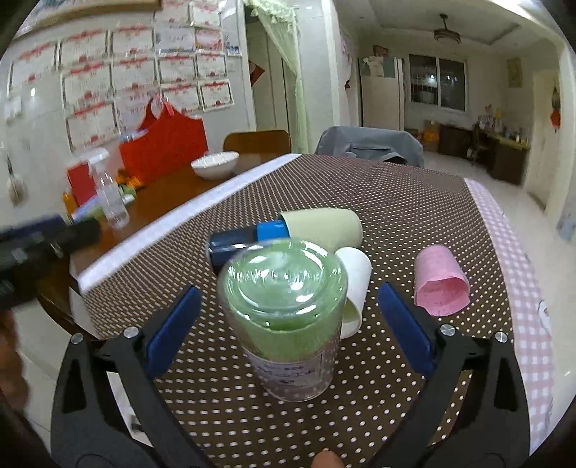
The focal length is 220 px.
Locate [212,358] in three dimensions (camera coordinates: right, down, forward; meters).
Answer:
(-0.078, 0.138, 0.187)

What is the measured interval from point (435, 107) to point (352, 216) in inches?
193.26

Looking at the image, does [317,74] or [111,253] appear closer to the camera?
[111,253]

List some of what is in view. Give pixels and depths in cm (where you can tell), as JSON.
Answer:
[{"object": "white paper cup", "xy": [355, 288], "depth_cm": 18.8}, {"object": "clear plastic cup", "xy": [288, 317]}, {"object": "pink cup", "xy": [441, 284]}, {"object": "dotted brown tablecloth", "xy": [396, 201], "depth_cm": 44.5}]

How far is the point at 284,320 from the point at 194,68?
1435mm

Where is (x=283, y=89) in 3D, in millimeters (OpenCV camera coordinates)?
(-65, -1454, 2121)

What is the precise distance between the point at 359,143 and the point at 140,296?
980mm

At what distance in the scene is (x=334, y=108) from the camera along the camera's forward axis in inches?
83.41

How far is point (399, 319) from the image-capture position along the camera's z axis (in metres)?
0.084

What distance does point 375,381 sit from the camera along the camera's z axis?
152mm

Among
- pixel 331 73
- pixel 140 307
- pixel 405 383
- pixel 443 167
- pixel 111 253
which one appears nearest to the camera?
pixel 405 383

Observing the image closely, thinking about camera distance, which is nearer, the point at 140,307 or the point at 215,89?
the point at 140,307

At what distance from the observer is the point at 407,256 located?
29.2cm

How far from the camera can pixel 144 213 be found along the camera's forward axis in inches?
20.45

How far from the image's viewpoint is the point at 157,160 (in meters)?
0.799

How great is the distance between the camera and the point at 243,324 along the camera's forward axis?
0.093m

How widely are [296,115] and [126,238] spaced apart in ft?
7.397

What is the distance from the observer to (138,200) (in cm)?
62.5
